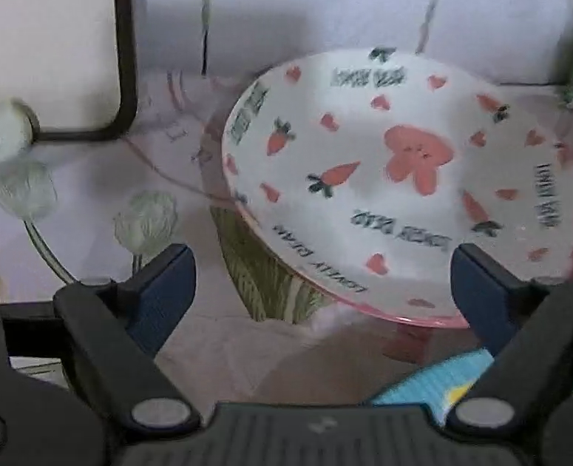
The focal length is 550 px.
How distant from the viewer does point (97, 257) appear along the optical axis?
0.841ft

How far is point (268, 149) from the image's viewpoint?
0.969ft

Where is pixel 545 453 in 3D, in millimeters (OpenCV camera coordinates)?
(29, 27, 55)

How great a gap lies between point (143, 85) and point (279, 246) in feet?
0.508

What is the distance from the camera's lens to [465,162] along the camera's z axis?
31.6cm

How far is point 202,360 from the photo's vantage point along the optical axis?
0.231 metres

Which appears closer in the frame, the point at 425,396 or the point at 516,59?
the point at 425,396

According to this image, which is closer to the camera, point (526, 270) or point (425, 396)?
point (425, 396)

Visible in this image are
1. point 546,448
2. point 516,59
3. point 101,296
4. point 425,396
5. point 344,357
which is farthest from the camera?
point 516,59

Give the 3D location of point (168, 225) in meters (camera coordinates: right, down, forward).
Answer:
(-0.059, -0.003, 0.273)

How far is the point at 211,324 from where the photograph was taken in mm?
243

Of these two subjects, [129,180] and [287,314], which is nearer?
[287,314]

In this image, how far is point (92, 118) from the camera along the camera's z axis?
0.292 meters

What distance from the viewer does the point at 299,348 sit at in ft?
0.785

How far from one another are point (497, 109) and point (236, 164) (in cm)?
17.2

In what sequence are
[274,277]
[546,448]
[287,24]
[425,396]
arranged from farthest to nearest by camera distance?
[287,24] → [274,277] → [425,396] → [546,448]

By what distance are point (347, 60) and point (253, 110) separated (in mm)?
77

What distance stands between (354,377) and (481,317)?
11.7 cm

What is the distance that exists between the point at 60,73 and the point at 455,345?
24.1cm

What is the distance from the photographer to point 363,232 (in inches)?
10.89

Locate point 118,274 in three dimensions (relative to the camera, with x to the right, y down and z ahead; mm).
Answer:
(-79, 21, 253)

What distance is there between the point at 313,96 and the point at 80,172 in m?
0.142

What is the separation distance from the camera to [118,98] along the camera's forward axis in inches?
11.31
